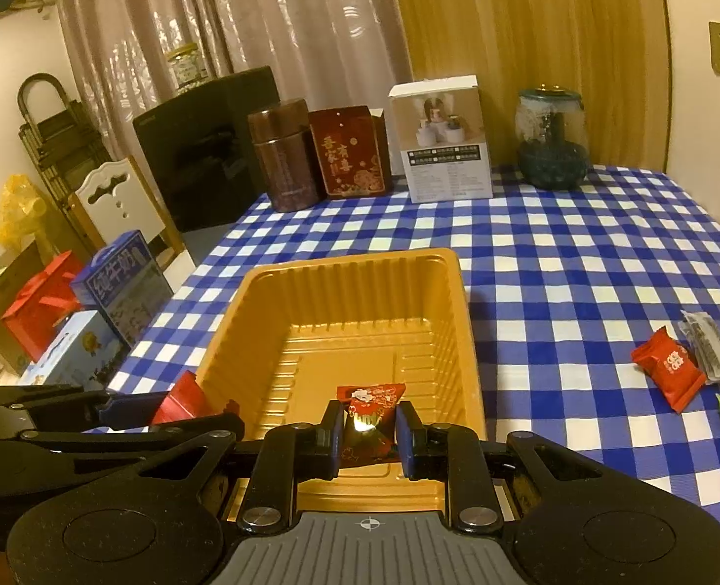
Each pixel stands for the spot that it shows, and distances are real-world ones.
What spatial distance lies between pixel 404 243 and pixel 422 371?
221 millimetres

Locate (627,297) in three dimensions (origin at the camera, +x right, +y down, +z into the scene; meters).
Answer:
(0.280, 0.000, 0.314)

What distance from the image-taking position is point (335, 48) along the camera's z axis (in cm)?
127.2

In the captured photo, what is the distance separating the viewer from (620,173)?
0.54 metres

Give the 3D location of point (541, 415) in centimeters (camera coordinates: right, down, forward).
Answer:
(13.8, 9.2, 24.5)

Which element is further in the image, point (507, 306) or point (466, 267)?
point (466, 267)

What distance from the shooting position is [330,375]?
331 mm

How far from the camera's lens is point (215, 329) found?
422 mm

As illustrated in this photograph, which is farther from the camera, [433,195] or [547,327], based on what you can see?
[433,195]

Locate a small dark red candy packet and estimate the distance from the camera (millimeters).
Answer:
(370, 408), 139 millimeters

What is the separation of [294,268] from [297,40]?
135.4 centimetres

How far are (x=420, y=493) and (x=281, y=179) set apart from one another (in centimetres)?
55.1

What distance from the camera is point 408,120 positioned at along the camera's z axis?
0.50 m

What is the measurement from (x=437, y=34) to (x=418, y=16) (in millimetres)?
47

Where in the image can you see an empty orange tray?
(350,295)

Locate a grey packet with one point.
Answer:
(708, 348)

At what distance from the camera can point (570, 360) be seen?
27.8 cm

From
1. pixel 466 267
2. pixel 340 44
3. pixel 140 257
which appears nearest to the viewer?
pixel 466 267

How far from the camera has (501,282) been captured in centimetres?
38.0

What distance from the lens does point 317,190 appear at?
65.1 cm
